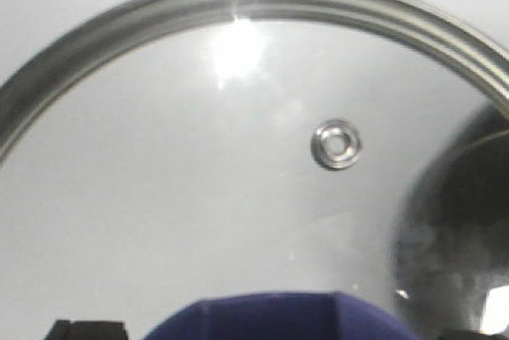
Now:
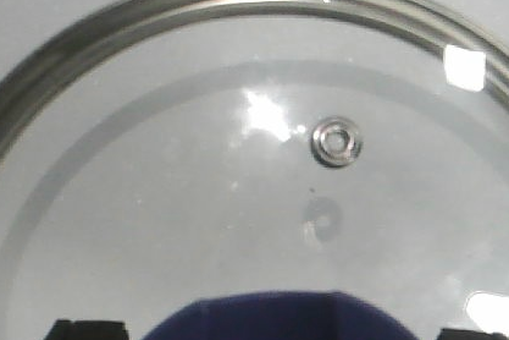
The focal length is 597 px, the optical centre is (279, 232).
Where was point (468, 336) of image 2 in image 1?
on the gripper
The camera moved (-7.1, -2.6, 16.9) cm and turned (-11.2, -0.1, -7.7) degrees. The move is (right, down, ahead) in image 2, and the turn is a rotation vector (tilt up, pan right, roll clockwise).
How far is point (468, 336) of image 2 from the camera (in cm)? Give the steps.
Same point in image 1: it moves with the camera, so can't triangulate
Depth ≈ 10.6 cm
